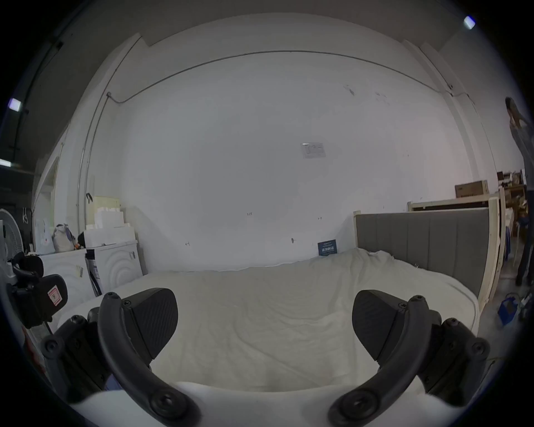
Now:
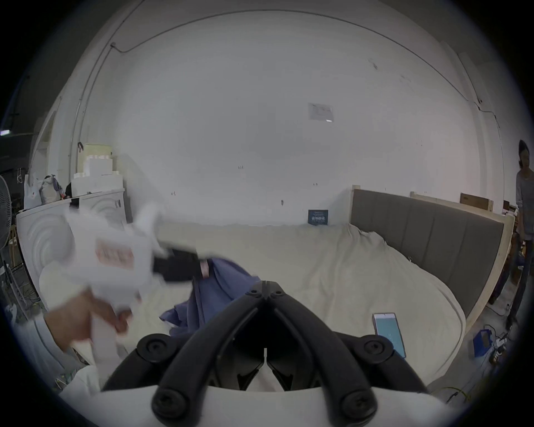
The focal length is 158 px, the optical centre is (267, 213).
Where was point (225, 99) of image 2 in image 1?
[225, 151]
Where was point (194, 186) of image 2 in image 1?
[206, 235]
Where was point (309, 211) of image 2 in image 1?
[319, 244]
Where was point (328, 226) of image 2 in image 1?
[339, 254]
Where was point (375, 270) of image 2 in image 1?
[387, 283]
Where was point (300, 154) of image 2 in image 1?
[301, 193]
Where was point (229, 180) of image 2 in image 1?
[239, 227]
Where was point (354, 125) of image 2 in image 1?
[344, 156]
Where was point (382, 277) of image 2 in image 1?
[395, 287]
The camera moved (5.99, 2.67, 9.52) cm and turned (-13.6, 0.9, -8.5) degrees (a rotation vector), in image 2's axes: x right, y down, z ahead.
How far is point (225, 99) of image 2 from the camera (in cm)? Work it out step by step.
In image 1: (225, 151)
Lens distortion: too large to triangulate
Depth by eye ≈ 111.3 cm
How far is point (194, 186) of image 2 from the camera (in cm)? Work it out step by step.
In image 1: (206, 235)
Lens distortion: too large to triangulate
Depth by eye ≈ 126.2 cm
